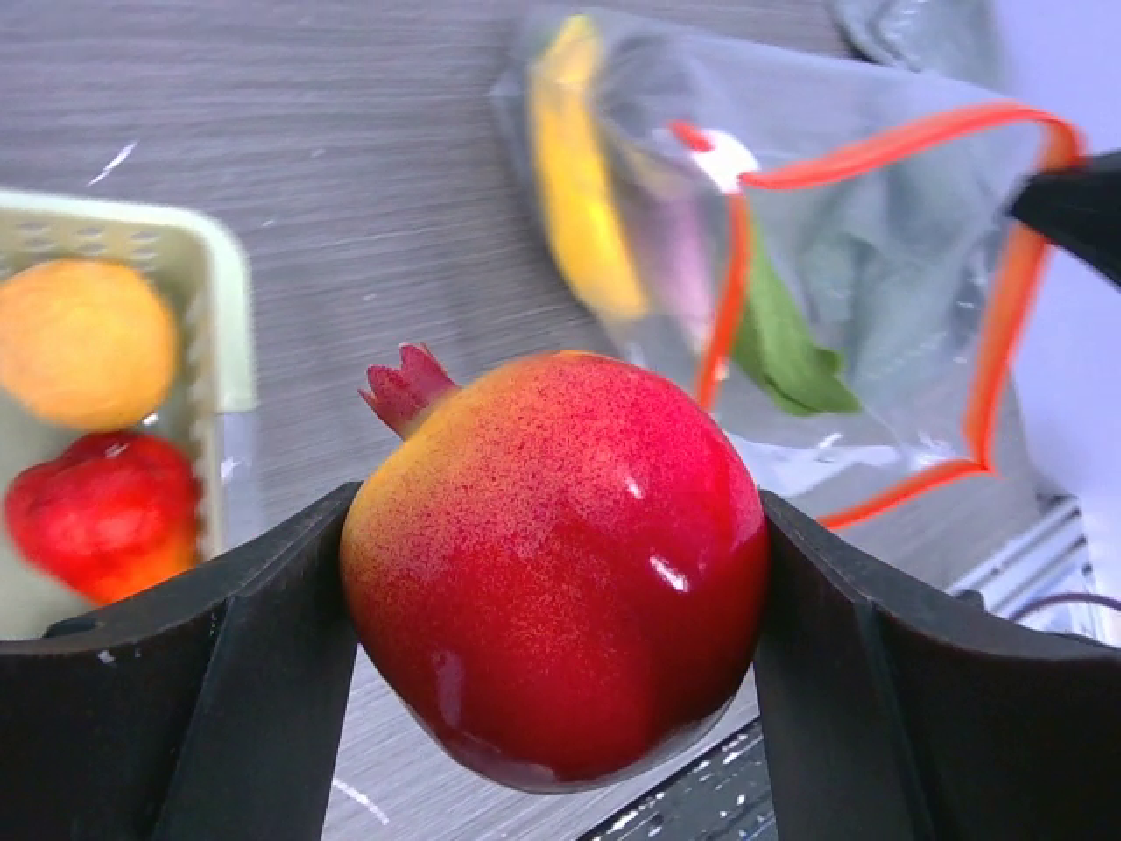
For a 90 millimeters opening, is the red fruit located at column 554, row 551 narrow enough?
Yes.
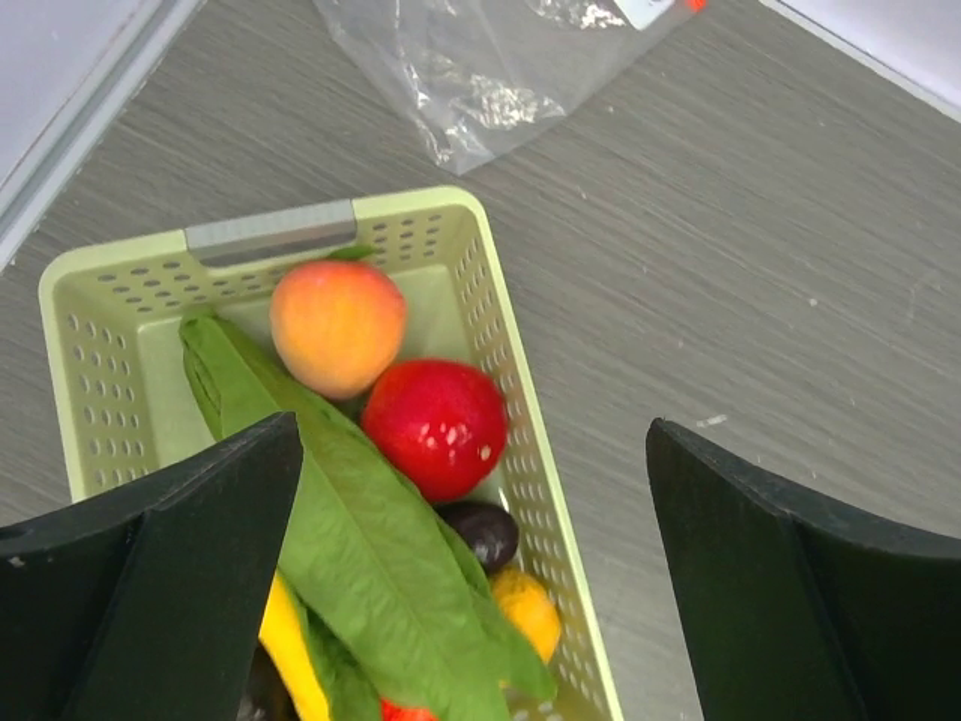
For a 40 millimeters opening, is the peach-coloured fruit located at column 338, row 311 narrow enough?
No.
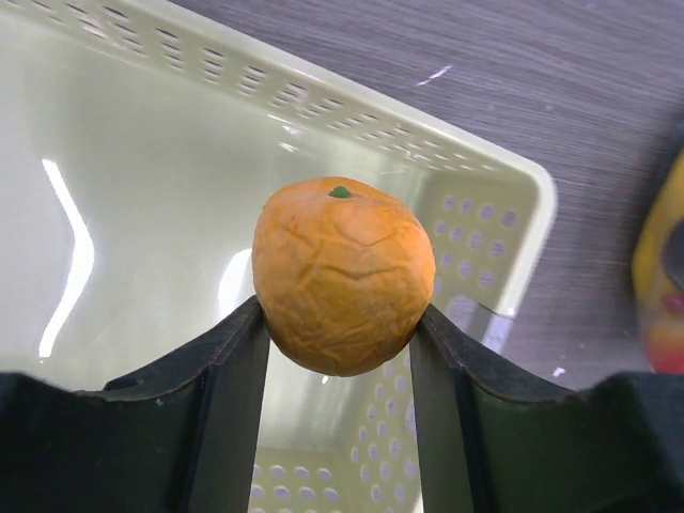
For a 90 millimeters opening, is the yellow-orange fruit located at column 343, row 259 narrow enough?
Yes.
